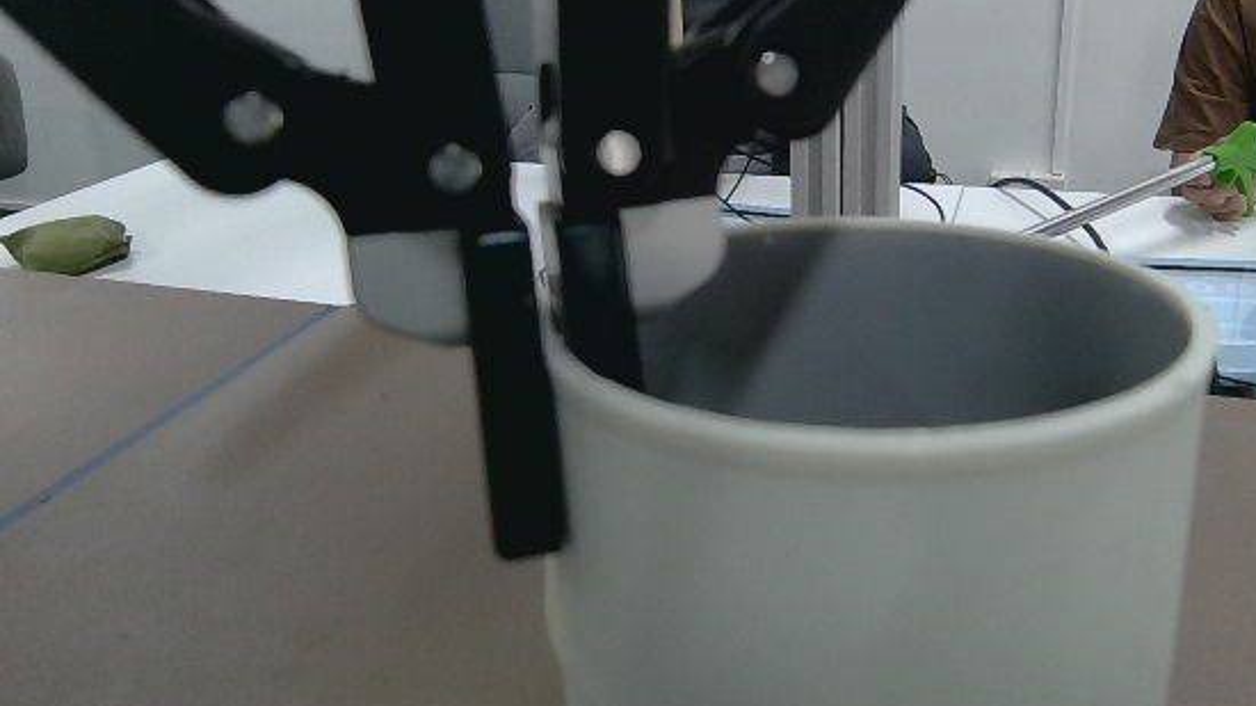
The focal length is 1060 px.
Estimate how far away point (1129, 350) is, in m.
0.14
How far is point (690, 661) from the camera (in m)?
0.11
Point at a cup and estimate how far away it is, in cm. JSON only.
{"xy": [875, 554], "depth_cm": 9.9}
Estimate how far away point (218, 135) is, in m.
0.11
